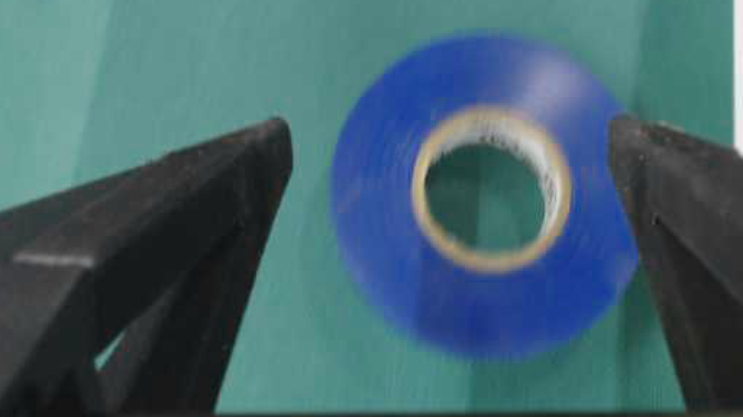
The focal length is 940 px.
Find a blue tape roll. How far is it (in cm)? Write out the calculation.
Pixel: (516, 307)
Opposite edges: (461, 39), (499, 356)
Span in pixels = √((499 − 461)² + (356 − 39)²) = 319 px
True span ≈ 7.5 cm
Depth = focal length × true span ÷ span in pixels = 940 × 7.5 ÷ 319 = 22.1 cm
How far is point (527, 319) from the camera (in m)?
0.209
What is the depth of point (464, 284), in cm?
21.0
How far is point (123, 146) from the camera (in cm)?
23.3
